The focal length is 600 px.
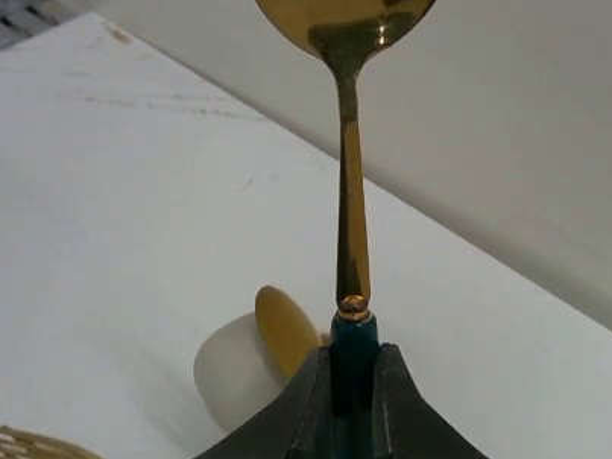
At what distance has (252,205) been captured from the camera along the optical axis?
45.6cm

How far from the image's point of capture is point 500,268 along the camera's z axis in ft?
1.33

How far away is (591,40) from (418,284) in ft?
0.61

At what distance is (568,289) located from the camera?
1.277 feet

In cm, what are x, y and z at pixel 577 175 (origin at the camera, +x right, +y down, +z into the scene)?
(15.7, -3.2, 33.4)

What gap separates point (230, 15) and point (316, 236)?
186 mm

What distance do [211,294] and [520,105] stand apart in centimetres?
22.6

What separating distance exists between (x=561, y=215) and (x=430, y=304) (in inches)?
3.98

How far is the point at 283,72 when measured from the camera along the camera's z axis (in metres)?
0.48

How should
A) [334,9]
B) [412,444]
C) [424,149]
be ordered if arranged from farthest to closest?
1. [424,149]
2. [334,9]
3. [412,444]

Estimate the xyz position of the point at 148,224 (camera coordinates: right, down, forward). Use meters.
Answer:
(-0.112, -0.003, 0.448)

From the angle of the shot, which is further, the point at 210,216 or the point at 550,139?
the point at 210,216

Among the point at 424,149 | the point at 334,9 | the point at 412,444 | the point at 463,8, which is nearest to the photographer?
the point at 412,444

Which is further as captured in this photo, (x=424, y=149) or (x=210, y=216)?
(x=210, y=216)

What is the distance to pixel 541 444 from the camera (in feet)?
1.06

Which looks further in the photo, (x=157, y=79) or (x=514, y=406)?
(x=157, y=79)

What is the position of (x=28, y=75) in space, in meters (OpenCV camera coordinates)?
(-0.243, -0.134, 0.572)

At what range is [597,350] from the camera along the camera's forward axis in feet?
1.18

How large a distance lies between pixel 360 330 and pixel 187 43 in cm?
46.6

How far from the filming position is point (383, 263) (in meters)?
0.41

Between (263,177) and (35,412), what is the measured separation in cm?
22.5

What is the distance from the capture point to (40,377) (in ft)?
1.21

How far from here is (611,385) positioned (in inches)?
13.52
